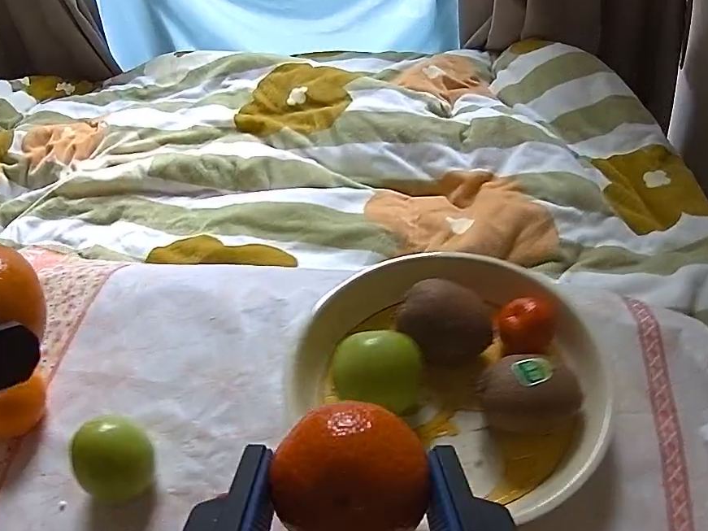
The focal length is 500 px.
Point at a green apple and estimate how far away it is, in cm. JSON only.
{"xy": [376, 371], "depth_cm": 27.1}
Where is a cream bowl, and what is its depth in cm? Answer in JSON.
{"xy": [590, 429], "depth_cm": 25.9}
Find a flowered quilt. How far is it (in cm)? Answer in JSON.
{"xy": [346, 169], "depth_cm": 79.1}
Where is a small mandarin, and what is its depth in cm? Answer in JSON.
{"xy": [527, 322], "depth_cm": 29.6}
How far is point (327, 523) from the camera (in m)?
0.10
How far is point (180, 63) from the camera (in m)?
1.13
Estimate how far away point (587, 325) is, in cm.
29.3
